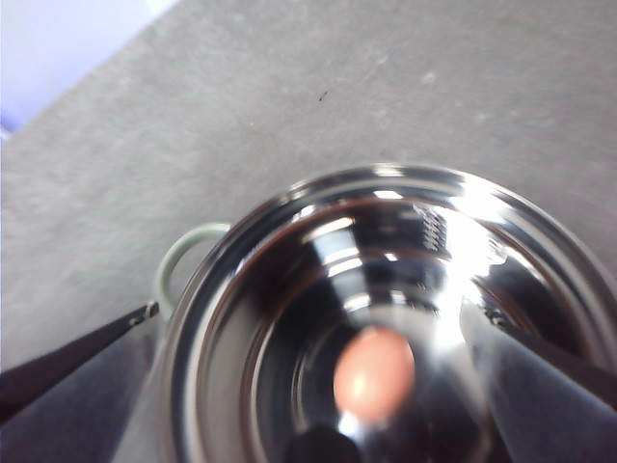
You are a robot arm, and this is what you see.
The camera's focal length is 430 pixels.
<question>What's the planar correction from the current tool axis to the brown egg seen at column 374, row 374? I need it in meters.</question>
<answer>right by 0.034 m, then down by 0.099 m</answer>
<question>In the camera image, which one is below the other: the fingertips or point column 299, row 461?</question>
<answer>point column 299, row 461</answer>
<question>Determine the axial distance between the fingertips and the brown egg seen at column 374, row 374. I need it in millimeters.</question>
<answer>92 mm</answer>
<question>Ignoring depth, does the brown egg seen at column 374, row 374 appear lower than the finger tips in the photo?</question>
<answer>yes</answer>
